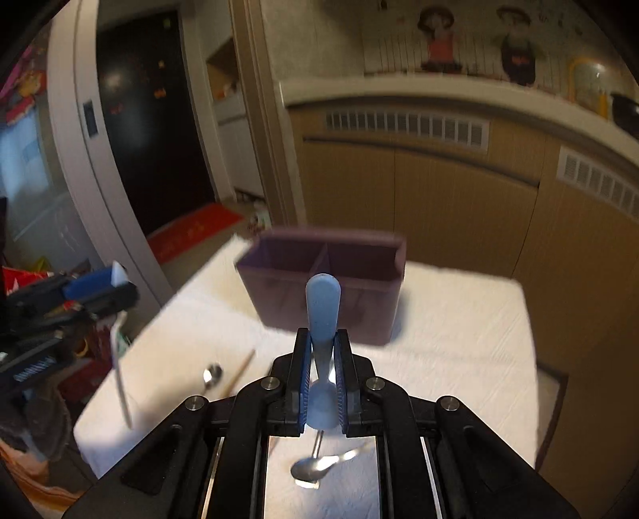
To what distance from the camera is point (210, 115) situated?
1.722 m

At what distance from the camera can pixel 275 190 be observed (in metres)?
1.072

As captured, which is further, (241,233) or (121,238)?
(241,233)

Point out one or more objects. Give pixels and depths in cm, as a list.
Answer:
- wooden chopstick [242,370]: 28.4 cm
- purple two-compartment caddy [319,263]: 28.2 cm
- white towel [459,319]: 29.7 cm
- small metal spoon [211,375]: 27.8 cm
- blue-handled metal spoon [322,303]: 10.5 cm

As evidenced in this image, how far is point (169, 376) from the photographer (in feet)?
0.908

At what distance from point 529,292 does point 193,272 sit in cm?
164.8

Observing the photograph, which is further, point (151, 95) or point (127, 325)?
point (151, 95)

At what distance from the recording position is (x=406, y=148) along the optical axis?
2.088ft

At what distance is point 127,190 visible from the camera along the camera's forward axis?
1634 mm

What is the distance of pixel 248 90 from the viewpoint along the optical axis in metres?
0.808

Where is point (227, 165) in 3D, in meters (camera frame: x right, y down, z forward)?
(-0.877, -0.985, 2.048)

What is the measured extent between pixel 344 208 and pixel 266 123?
48.9 cm

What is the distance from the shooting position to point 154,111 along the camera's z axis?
145.2 cm

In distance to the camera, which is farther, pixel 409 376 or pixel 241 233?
pixel 241 233

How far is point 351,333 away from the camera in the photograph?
28.4cm

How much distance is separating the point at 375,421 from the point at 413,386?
0.212 meters

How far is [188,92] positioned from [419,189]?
7.212 feet

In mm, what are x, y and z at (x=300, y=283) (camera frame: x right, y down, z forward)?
(-21, 13, 254)
